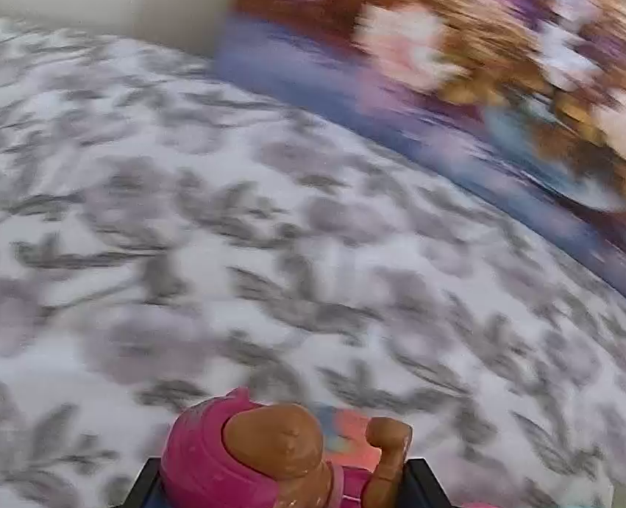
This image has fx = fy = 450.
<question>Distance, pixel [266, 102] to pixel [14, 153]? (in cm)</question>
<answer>About 21.6 centimetres.</answer>
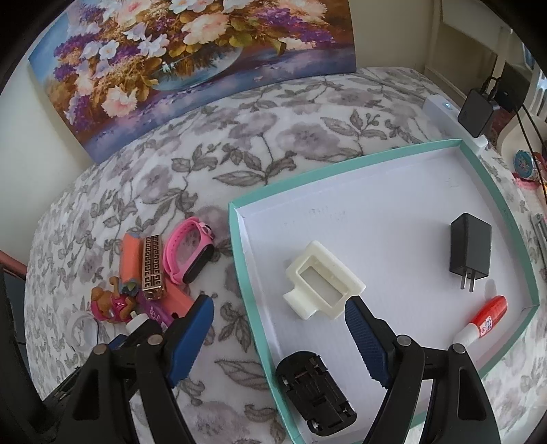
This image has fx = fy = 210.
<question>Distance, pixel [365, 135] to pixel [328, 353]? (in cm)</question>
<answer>About 24.1 centimetres.</answer>
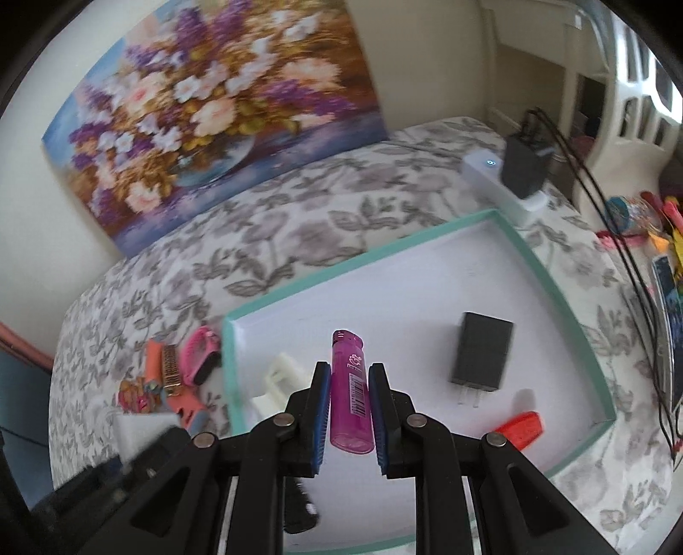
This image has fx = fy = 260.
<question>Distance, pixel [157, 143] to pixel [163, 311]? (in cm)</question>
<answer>About 27.8 centimetres.</answer>
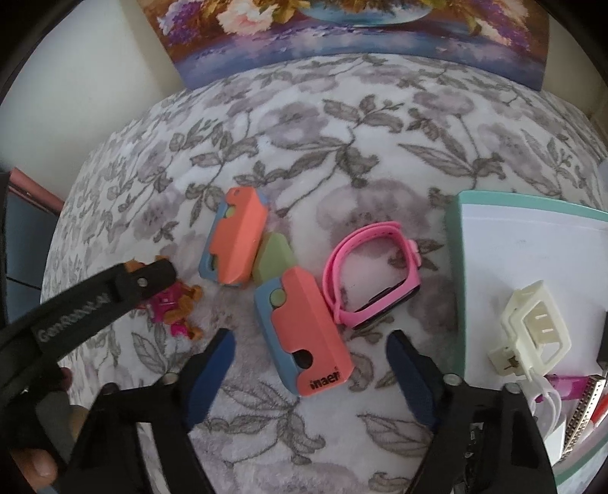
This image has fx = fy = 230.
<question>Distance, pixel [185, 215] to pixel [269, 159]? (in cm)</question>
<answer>About 9.3 centimetres.</answer>
